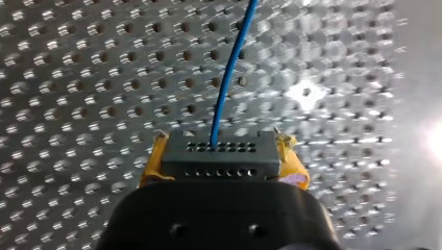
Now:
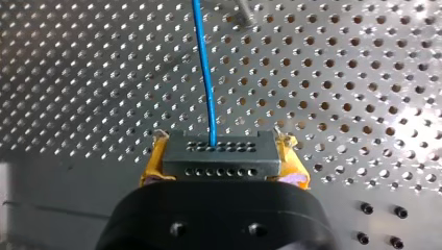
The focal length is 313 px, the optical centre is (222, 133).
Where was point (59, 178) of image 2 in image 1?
out of view
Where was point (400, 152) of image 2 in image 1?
hidden
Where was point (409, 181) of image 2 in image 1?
hidden
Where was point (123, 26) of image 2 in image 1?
out of view
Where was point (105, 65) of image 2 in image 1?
out of view
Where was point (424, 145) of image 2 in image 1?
hidden
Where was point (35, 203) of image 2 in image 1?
out of view
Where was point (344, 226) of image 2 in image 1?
out of view
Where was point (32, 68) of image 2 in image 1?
out of view
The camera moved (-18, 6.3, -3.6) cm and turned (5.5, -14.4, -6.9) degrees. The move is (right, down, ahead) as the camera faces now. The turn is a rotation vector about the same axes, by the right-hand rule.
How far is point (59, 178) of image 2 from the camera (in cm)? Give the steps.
Match in image 1: out of view, so can't triangulate
Depth: about 39.5 cm
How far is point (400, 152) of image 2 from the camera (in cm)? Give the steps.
Match in image 1: hidden, so can't triangulate
Depth: about 30.9 cm
